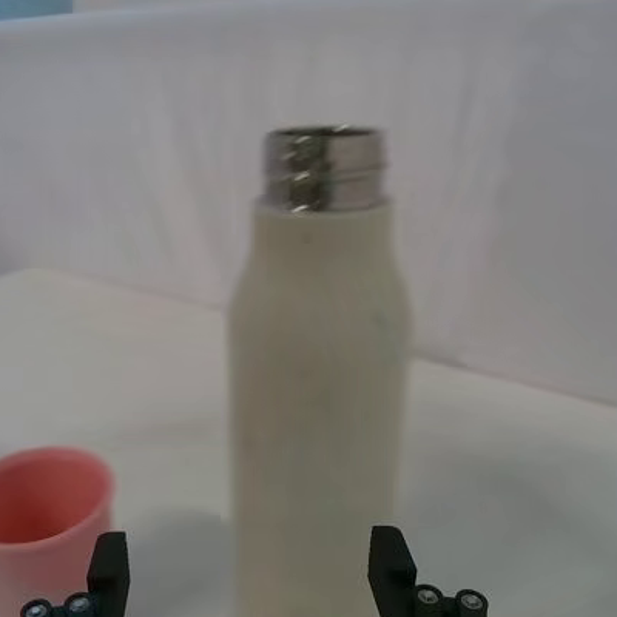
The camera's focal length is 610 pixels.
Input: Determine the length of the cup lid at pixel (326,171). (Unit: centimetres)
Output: 3.8
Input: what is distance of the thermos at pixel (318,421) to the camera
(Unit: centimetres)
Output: 21.1
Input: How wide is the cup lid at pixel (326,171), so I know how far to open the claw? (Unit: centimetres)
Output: 2.6
